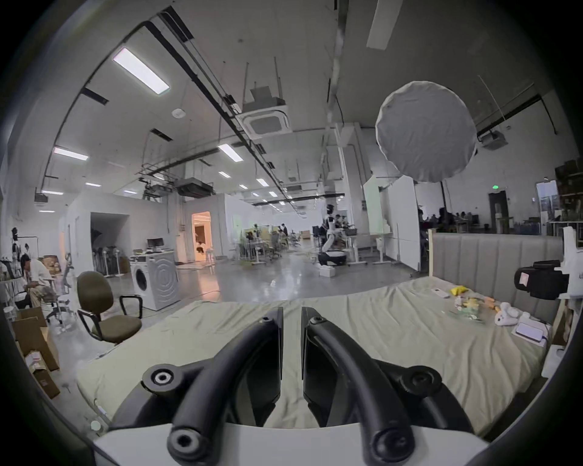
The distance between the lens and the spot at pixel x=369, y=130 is 6049mm.
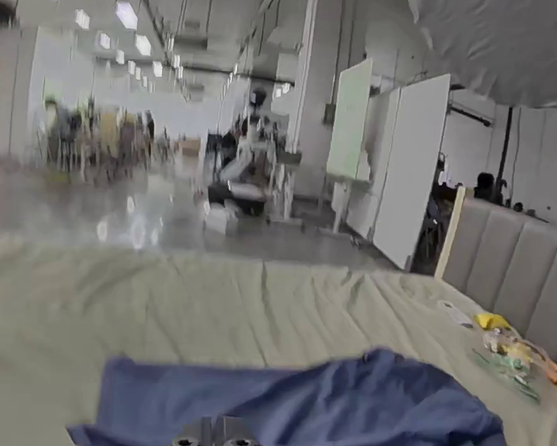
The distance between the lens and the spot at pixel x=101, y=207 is 3651mm.
